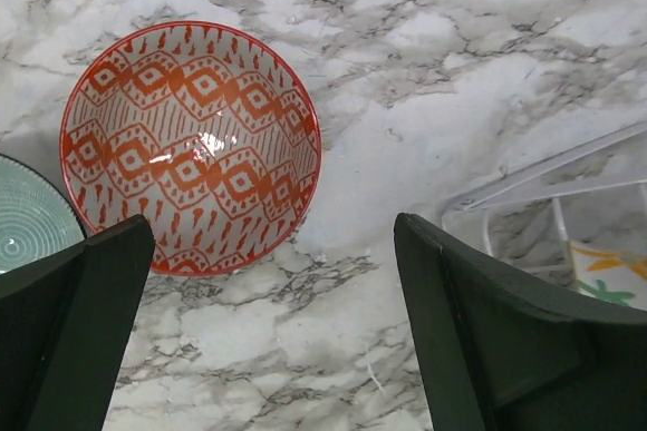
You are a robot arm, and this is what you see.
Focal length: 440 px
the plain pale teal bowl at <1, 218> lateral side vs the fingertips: Left.
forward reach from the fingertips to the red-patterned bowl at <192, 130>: 9.3 cm.
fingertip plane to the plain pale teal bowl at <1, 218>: 4.7 cm.
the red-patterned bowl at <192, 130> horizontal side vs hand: Left.
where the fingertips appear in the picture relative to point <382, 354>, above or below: Above.
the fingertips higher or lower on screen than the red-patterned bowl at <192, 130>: Lower.
